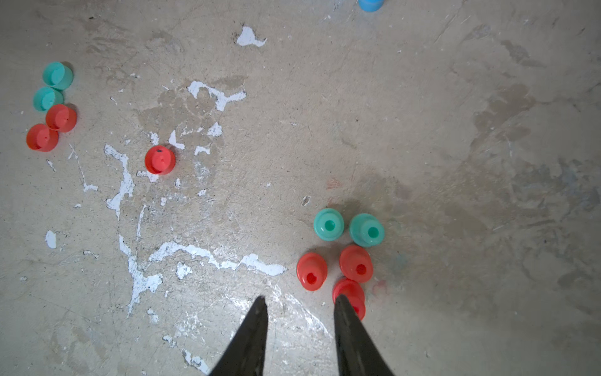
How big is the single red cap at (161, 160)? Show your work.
Physical size ~ 3.0 cm
Endpoints: (144, 158), (176, 162)
Size in pixels = sqrt((176 - 144)**2 + (162 - 158)**2) = 32 px
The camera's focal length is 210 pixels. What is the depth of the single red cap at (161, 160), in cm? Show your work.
Depth = focal length * physical size / size in pixels = 210 * 3.0 / 32 = 19.7 cm
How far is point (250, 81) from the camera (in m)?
0.214
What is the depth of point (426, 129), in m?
0.195
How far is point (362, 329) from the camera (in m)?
0.074
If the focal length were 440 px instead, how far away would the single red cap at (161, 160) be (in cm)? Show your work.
Depth = focal length * physical size / size in pixels = 440 * 3.0 / 32 = 41.2 cm
